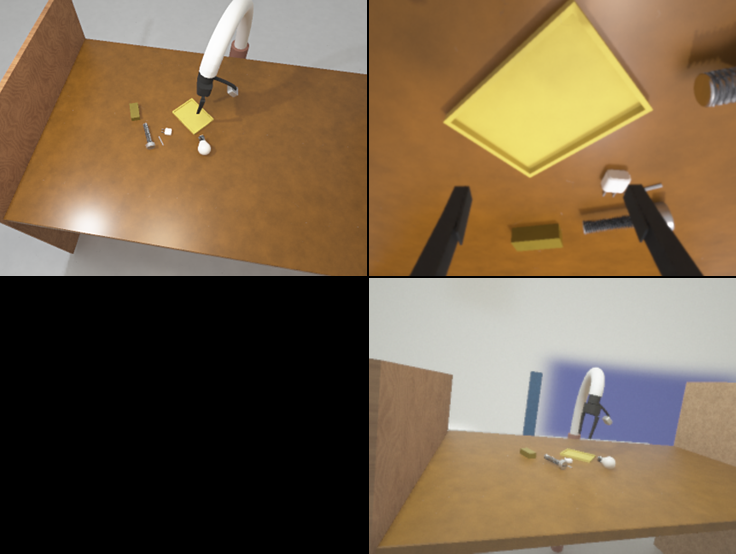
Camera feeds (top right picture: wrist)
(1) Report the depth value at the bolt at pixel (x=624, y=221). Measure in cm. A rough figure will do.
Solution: I'd estimate 34 centimetres.
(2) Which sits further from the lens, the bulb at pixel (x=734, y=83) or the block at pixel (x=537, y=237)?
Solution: The block lies farther out.
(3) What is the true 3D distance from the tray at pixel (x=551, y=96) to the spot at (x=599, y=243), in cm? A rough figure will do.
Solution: The distance is about 34 centimetres.
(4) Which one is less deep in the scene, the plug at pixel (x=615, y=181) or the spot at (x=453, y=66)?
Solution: I'd say the spot at (x=453, y=66).
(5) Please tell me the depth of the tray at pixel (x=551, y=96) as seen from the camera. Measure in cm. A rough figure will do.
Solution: Estimated at 21 centimetres.
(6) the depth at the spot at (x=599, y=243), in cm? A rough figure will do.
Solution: 45 centimetres or so.
